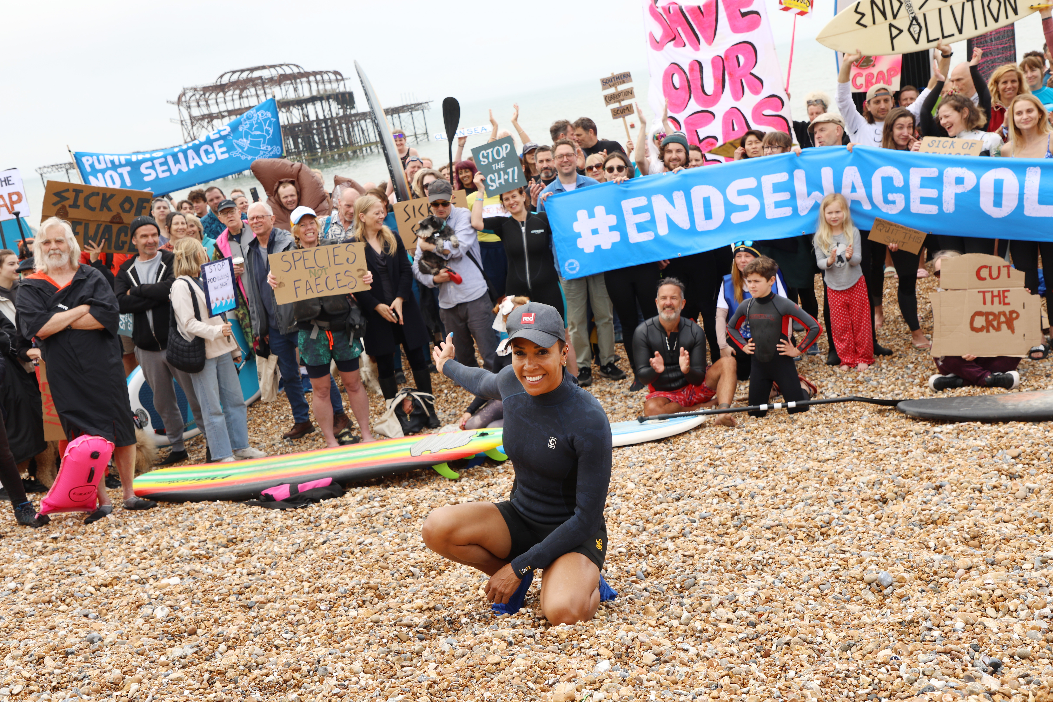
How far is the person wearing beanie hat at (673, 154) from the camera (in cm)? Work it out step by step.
Edges: (675, 132), (675, 171)
Physical size: about 36.5 cm
Apparent size = 171 - 132 = 39 px
Focal length: about 800 px
Distance from the camera = focal length * physical size / apparent size = 800 * 36.5 / 39 = 748.7 cm
